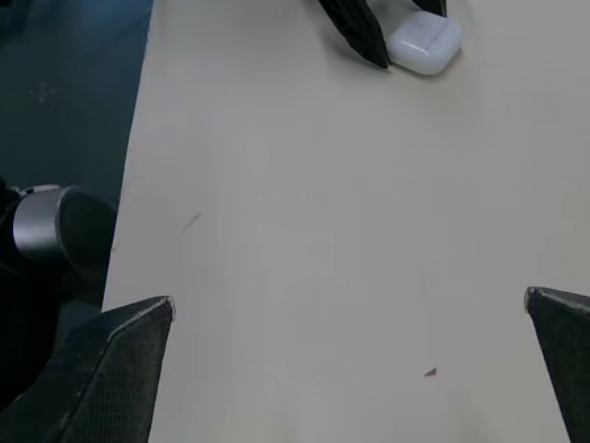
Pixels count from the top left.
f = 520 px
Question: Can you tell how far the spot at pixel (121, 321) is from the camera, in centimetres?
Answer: Somewhere near 8.2 cm.

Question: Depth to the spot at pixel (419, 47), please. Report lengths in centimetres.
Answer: Maybe 34.4 cm.

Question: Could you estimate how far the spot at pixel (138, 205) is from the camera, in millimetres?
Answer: Estimated at 293 mm.

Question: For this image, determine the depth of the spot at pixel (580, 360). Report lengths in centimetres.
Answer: 8.2 cm.

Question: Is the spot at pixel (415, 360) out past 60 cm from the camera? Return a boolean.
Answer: false

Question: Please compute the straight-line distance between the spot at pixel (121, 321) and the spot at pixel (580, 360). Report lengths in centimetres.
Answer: Straight line: 7.5 cm.

